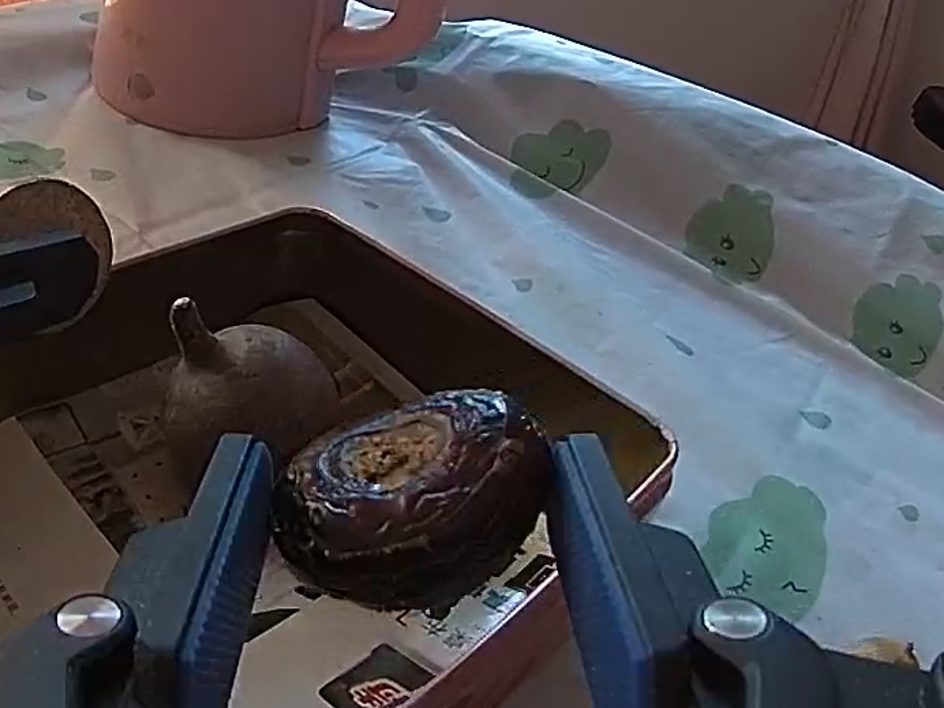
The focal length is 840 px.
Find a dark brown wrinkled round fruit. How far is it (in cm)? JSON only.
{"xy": [404, 509], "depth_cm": 10.5}
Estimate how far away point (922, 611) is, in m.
0.207
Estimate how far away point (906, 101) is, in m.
2.081
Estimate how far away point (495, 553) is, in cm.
10.6
